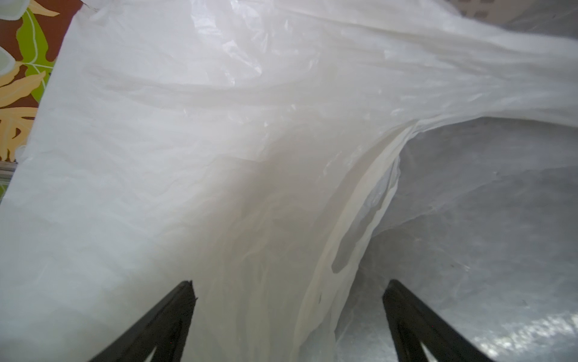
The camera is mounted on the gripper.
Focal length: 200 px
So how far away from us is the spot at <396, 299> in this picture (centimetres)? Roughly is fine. around 8 centimetres
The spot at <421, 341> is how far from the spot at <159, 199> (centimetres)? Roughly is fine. around 20 centimetres
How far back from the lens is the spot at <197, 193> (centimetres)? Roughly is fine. around 18 centimetres
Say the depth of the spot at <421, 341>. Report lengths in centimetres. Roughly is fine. around 7 centimetres
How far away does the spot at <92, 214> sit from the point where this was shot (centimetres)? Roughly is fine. around 18 centimetres
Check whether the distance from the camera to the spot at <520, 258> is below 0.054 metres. no
